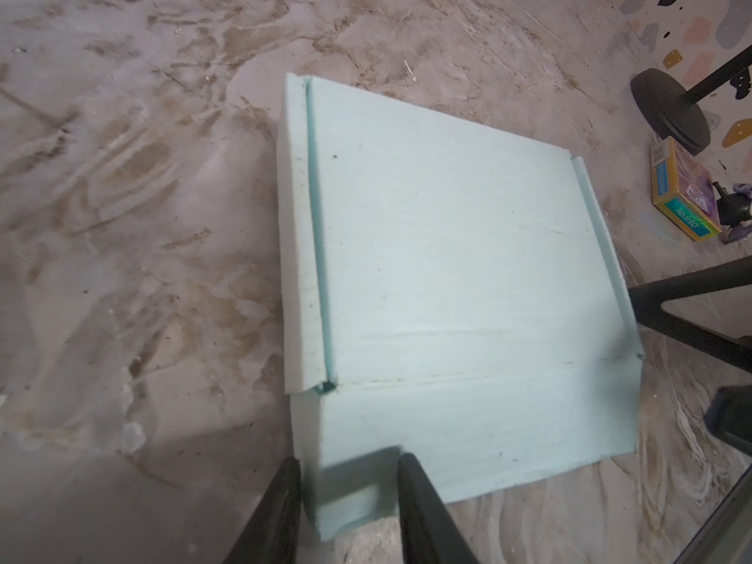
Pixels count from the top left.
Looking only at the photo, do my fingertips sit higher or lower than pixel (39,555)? Higher
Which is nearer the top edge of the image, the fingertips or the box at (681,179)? The box at (681,179)
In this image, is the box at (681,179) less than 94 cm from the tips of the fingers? Yes
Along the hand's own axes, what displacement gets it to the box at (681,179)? 31.4 cm to the right; 4.7 cm up; 24.5 cm forward
